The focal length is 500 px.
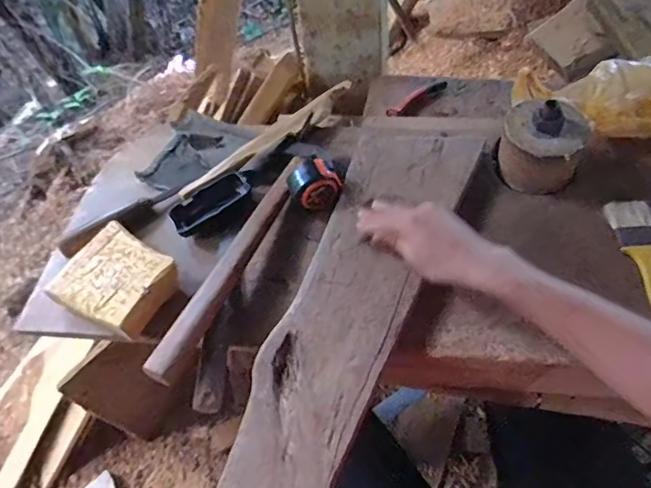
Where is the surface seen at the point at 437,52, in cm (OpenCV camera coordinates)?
(53.2, -91.2, 235.3)

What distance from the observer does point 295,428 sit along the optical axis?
1.673 ft

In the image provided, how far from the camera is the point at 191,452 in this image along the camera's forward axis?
1.334 meters

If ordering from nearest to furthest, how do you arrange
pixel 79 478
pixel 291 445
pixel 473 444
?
1. pixel 291 445
2. pixel 473 444
3. pixel 79 478

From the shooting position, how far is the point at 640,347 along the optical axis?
0.447m

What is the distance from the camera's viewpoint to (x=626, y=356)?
17.70 inches

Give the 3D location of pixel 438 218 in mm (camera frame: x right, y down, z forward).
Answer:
(124, -28, 545)

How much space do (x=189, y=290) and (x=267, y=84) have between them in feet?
1.321

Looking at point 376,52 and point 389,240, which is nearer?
point 389,240

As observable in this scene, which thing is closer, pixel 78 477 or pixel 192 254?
pixel 192 254

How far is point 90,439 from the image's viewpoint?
1.478m

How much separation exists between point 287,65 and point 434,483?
3.157 ft

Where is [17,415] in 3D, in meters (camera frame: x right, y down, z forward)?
(-1.013, 0.566, 1.742)

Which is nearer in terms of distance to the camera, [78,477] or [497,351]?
[497,351]

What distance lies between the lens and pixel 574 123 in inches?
24.05

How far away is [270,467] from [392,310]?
0.660 ft

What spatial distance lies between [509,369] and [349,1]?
66.3cm

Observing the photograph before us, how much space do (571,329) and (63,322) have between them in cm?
58.3

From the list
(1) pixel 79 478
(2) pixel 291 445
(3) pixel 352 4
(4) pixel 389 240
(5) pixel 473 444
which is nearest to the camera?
(2) pixel 291 445

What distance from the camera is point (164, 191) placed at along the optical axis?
743mm

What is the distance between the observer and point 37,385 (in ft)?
5.758

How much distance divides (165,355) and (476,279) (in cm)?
33.0

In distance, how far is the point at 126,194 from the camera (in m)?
0.741
